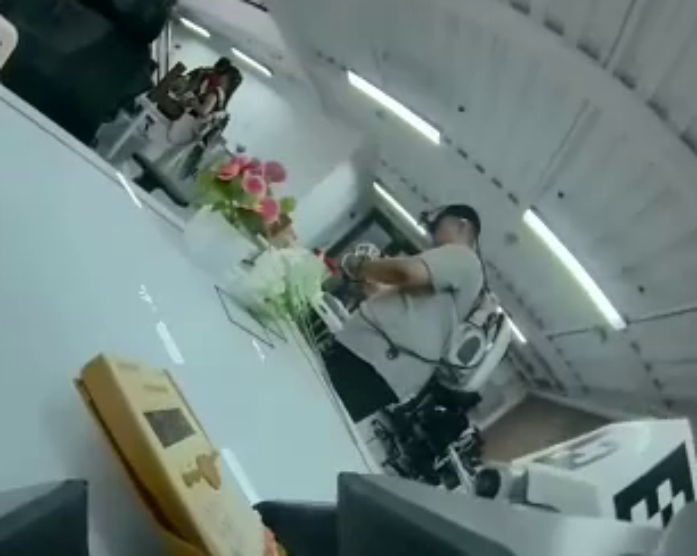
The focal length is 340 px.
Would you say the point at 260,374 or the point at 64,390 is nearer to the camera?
the point at 64,390

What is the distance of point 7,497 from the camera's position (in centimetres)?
3.7

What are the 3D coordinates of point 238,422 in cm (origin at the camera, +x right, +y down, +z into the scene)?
(-7.5, 10.5, 22.5)

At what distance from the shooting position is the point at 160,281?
274 mm

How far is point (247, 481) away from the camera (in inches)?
7.24

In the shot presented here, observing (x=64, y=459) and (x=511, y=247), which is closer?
(x=64, y=459)

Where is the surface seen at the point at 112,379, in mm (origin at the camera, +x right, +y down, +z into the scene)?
(-78, 34, 94)

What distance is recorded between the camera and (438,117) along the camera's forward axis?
3.816m

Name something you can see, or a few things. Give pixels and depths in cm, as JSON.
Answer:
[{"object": "calculator", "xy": [174, 465], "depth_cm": 9.3}]

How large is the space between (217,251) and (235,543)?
35.2cm

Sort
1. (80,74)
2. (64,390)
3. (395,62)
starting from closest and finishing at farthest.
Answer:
(64,390)
(80,74)
(395,62)

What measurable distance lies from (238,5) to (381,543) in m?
5.959

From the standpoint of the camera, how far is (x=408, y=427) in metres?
4.440

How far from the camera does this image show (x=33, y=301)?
0.121 m

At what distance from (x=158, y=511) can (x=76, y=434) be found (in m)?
0.053

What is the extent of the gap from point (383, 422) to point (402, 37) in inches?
172.52

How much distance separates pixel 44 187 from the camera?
19.8cm

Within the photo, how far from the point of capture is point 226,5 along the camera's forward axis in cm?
421.4
